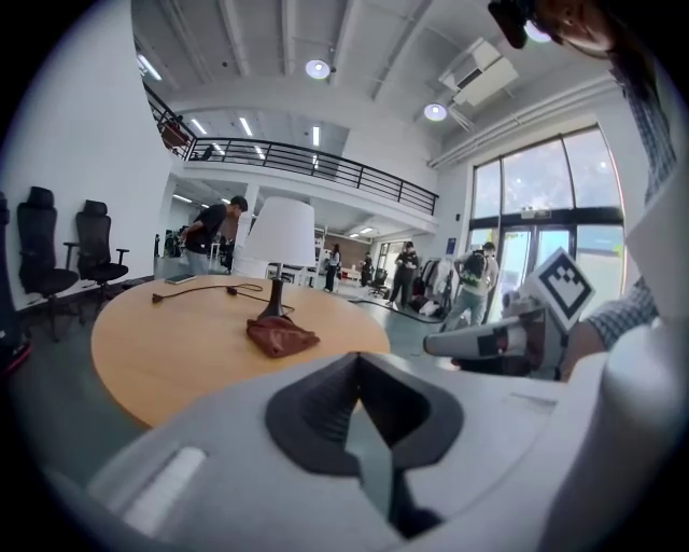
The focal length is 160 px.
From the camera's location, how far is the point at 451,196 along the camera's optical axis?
12.312 ft

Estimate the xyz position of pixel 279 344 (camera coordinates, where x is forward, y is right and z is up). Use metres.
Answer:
(0.311, -0.152, -0.151)

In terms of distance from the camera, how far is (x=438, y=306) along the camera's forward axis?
141.55 inches

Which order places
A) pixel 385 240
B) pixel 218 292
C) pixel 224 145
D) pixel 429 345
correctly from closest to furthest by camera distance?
pixel 429 345 < pixel 218 292 < pixel 224 145 < pixel 385 240

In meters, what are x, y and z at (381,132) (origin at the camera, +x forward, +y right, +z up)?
(3.626, 0.854, 3.938)

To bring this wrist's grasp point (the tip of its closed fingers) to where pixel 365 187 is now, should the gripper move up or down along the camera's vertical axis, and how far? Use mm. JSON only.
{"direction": "up", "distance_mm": 2274}

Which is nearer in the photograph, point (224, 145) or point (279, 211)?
point (279, 211)

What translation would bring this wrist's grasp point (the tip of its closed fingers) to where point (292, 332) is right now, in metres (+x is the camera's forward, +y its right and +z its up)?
(0.256, -0.150, -0.090)

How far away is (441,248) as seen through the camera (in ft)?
13.008

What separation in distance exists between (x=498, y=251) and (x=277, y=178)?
5182mm

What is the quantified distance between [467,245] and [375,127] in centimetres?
402.2

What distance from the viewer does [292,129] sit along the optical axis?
3.347 metres

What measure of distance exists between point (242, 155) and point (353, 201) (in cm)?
319.5

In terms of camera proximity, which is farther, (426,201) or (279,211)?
(426,201)

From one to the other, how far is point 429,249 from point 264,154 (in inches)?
202.98

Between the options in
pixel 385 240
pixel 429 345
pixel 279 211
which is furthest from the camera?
pixel 385 240

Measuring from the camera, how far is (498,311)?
99.16 inches

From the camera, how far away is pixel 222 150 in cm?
296.2

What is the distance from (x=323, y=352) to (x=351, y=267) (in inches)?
223.80

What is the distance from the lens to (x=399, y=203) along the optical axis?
3.970 m

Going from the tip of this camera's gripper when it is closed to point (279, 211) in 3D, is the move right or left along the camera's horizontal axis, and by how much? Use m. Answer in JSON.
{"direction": "left", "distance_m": 0.181}

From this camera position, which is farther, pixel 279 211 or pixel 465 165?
pixel 465 165

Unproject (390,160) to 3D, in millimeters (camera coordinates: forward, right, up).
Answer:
(3827, 1070, 3090)

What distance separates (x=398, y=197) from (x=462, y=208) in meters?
1.660

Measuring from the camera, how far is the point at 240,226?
10.254 ft

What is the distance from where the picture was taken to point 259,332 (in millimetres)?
334

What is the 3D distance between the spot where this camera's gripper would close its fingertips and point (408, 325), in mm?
2919
